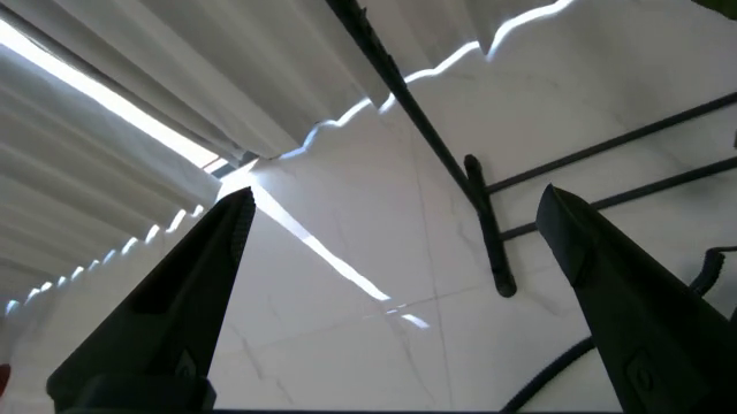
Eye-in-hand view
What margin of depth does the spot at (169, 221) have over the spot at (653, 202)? roughly 4 ft
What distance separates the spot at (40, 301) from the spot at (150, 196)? roughly 4 ft
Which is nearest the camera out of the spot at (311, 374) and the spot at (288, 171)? the spot at (311, 374)
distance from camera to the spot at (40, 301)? roughly 7 ft
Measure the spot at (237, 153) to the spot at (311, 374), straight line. roughly 3 ft
